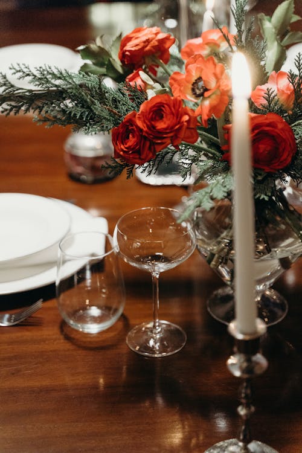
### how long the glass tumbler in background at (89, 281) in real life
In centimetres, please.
Somewhere around 13 cm.

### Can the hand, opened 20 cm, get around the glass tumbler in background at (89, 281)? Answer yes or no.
Yes.

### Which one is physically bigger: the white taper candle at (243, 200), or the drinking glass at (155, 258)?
Probably the white taper candle.

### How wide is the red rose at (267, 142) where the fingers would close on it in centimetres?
Probably around 8 cm.

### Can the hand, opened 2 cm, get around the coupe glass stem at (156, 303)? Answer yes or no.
Yes.

